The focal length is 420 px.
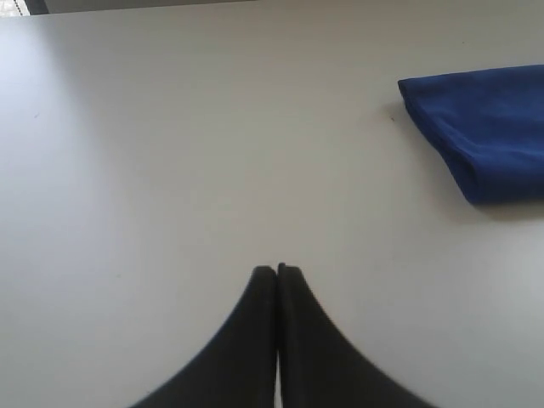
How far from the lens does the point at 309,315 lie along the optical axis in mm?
88

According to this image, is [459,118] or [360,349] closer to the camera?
[360,349]

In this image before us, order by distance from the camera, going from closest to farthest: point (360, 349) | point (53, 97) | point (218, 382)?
point (218, 382) → point (360, 349) → point (53, 97)

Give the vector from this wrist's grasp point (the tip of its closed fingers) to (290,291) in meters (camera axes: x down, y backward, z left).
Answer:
(-0.007, 0.021, -0.003)

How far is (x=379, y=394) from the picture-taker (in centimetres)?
6.1

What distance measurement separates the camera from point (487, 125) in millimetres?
364

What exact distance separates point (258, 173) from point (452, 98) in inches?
7.62

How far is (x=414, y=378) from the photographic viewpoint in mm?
223

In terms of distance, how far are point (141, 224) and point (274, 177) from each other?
0.112 metres

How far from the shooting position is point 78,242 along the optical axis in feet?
0.985

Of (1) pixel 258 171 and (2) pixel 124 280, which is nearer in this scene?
(2) pixel 124 280

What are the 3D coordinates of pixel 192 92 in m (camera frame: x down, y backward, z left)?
(-0.101, -0.454, 0.085)

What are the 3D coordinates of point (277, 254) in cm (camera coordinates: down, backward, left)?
(4.8, -28.6, -0.5)

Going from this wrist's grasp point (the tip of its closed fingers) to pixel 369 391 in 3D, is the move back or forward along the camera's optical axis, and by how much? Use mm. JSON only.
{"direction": "back", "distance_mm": 57}

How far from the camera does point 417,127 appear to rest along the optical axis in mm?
386

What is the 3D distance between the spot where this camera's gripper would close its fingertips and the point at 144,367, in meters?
0.148

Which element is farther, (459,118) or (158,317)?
(459,118)

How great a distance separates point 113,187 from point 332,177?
18.0cm

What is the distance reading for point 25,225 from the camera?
1.034 feet

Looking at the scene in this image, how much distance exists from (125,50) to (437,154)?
15.59 inches

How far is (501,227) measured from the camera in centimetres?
30.0

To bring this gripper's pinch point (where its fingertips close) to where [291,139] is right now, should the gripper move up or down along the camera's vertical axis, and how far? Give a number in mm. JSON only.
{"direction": "up", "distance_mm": 74}

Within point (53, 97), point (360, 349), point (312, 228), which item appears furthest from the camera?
point (53, 97)

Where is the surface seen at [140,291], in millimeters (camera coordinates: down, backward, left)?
(68, -267, 83)

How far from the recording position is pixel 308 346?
7.7 centimetres

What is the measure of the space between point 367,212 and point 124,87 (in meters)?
0.306

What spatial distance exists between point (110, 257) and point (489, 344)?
9.52 inches
